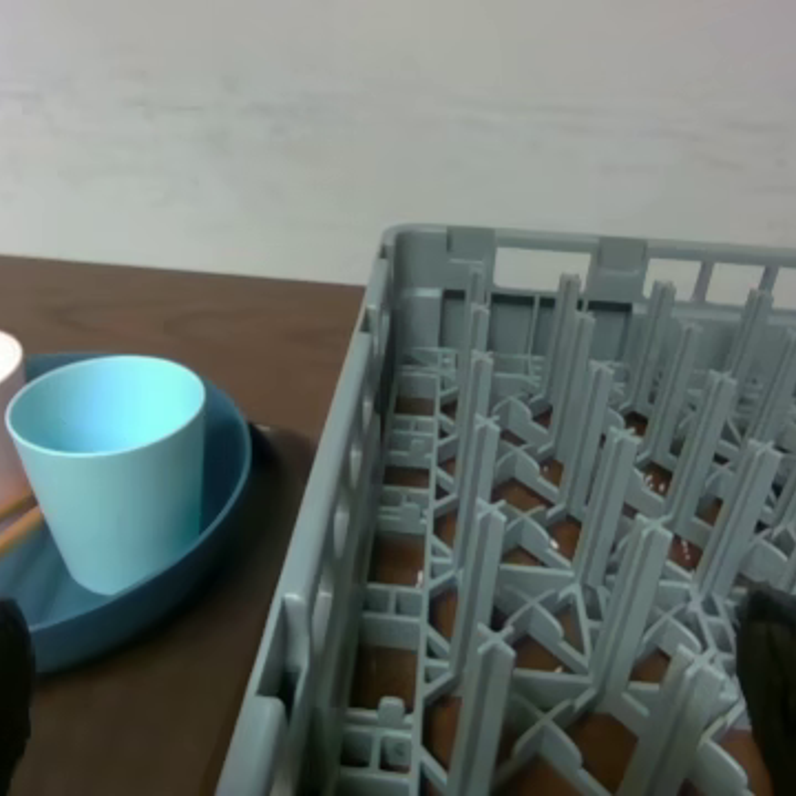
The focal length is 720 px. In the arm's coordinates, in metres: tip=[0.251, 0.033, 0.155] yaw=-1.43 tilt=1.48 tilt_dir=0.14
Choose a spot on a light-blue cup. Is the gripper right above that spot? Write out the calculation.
Light-blue cup: pixel (107, 416)
Where the gripper would land: below the image
Error right in the image ≈ -0.115 m
Error up in the image ≈ 0.203 m
Image right, in the arm's axes = (cos(yaw), sin(yaw)) = (cos(-1.43), sin(-1.43)) = (0.140, -0.990)
Image up, in the arm's axes = (-sin(yaw), cos(yaw)) = (0.990, 0.140)
Move = error right * image right + error up * image up = -0.115 * (0.140, -0.990) + 0.203 * (0.990, 0.140) = (0.185, 0.142) m
Goal = tip + move = (0.251, 0.033) + (0.185, 0.142) = (0.436, 0.175) m
Distance to move = sqrt(0.185^2 + 0.142^2) = 0.233 m
Lined up (within 0.02 m)? 0.233 >= 0.02, so no
